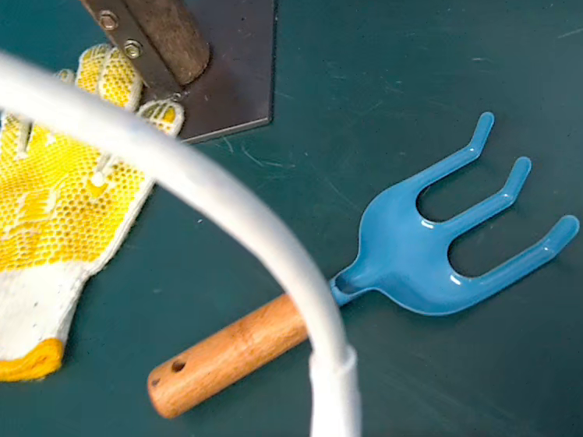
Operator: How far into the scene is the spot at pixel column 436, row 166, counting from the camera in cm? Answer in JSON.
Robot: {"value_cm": 27.0}
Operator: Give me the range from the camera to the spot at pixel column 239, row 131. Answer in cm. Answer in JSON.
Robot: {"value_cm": 34.9}
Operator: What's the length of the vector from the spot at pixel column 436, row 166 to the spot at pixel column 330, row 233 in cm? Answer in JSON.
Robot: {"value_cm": 6.6}
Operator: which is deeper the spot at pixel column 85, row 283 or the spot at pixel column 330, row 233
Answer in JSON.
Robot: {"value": "spot at pixel column 85, row 283"}
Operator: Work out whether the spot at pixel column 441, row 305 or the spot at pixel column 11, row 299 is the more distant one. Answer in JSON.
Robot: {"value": "spot at pixel column 11, row 299"}
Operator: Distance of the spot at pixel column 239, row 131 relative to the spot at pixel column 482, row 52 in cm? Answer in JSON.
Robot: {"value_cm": 16.2}
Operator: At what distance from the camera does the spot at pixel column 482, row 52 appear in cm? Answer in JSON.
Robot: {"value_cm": 30.6}
